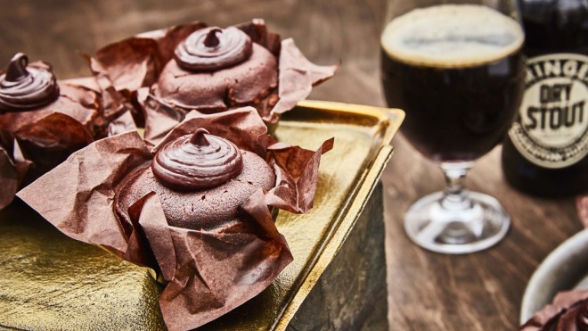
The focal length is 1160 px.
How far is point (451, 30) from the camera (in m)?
0.702
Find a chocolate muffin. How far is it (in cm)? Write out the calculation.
Location: (198, 182)
Edge pixels: (116, 193), (273, 171)
Span in pixels = sqrt((273 - 116)^2 + (193 - 171)^2) = 159 px
Physical span ≈ 6.9 cm
Depth = focal length * physical span / span in pixels = 1160 * 6.9 / 159 = 50.3 cm
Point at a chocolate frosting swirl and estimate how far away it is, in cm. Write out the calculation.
Location: (197, 161)
Edge pixels: (151, 168), (241, 157)
Span in pixels = sqrt((241 - 151)^2 + (168 - 157)^2) = 91 px
Physical span ≈ 4.0 cm
Depth = focal length * physical span / span in pixels = 1160 * 4.0 / 91 = 51.0 cm
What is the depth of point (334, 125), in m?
0.622
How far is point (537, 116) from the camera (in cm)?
72.6
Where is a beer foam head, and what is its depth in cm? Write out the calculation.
Location: (452, 37)
Edge pixels: (380, 40), (523, 33)
Span in pixels = sqrt((523 - 380)^2 + (40 - 33)^2) = 143 px
Physical span ≈ 8.5 cm
Depth = focal length * physical span / span in pixels = 1160 * 8.5 / 143 = 69.0 cm
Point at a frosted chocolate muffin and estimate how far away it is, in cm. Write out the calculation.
Location: (209, 72)
Edge pixels: (99, 69), (336, 70)
Span in pixels = sqrt((336 - 99)^2 + (70 - 69)^2) = 237 px
Physical span ≈ 12.2 cm
Depth = focal length * physical span / span in pixels = 1160 * 12.2 / 237 = 59.7 cm
